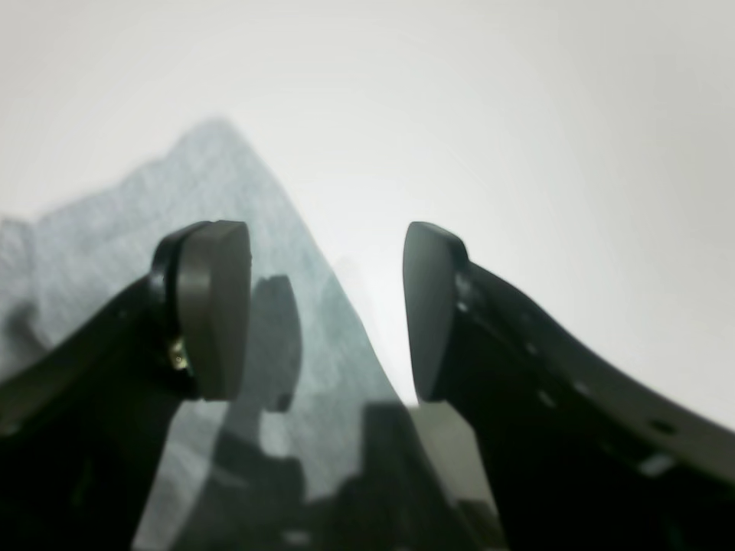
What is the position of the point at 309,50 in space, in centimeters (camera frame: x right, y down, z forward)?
(-2.5, -9.7, 18.1)

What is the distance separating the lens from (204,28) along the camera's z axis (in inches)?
7.39

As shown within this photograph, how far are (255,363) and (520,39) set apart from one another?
0.544ft

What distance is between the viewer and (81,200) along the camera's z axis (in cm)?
17.1

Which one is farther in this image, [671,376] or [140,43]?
[140,43]

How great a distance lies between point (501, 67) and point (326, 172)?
0.270ft

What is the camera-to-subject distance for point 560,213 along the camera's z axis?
0.499ft

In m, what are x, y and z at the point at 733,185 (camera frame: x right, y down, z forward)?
(0.126, -0.031, 0.149)

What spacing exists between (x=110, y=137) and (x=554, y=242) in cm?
18.6

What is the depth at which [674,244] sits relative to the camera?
0.479 feet

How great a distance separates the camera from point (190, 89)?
0.594ft

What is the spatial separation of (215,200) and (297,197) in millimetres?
34

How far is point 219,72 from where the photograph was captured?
18.2 cm

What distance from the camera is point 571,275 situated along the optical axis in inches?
5.74

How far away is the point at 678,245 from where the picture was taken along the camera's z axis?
14.6 cm

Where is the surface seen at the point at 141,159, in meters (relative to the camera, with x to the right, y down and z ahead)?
(-0.097, -0.049, 0.174)

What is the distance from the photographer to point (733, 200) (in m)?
0.148

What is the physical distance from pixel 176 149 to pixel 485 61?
0.133 m

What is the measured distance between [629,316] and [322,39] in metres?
0.162
